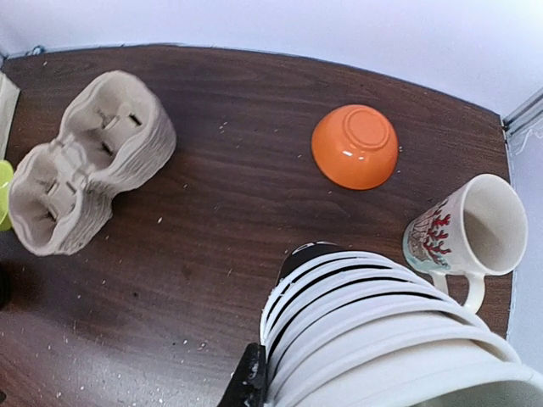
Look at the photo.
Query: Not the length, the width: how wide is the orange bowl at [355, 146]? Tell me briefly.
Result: About 11.0 centimetres, judging by the image.
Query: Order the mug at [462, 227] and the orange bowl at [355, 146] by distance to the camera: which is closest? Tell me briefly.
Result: Looks like the mug.
